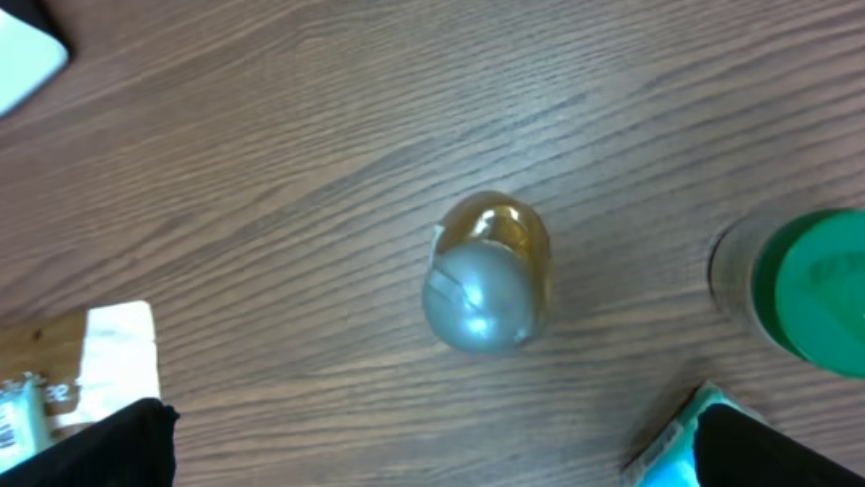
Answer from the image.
> What would it take, sideways and vertically, for the arm to point at the small teal packet located at x=660, y=474? No need to be exact. Don't use digits.
Right by eleven centimetres, then down by fifteen centimetres.
> how far in front of the tool tip is the small teal packet located at x=660, y=474, along the approach
No need to be exact. Don't use digits.
Twelve centimetres.
